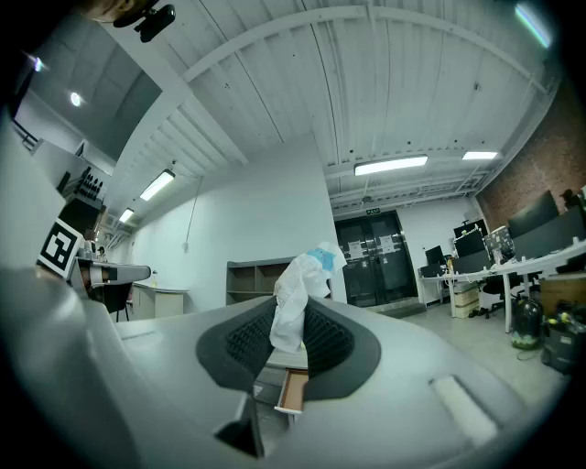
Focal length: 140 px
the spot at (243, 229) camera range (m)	1.38
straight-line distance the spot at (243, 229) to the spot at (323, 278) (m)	1.39
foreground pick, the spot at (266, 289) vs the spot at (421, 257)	spot at (266, 289)
